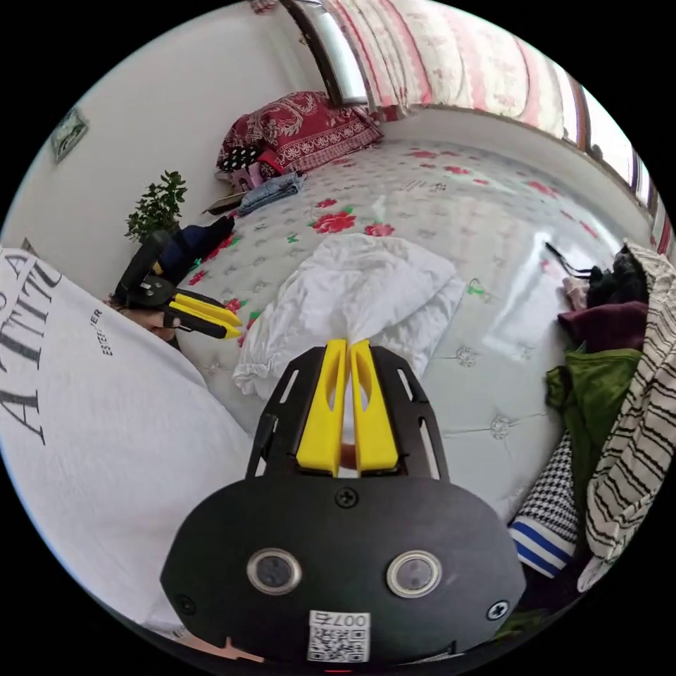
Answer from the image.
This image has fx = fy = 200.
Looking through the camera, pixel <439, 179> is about 71.6 centimetres away.
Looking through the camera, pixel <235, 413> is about 36.9 centimetres away.
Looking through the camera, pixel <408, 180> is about 74.4 centimetres away.
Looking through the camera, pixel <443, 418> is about 28.5 centimetres away.
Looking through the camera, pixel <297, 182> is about 91.6 centimetres away.
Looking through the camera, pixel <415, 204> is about 60.8 centimetres away.
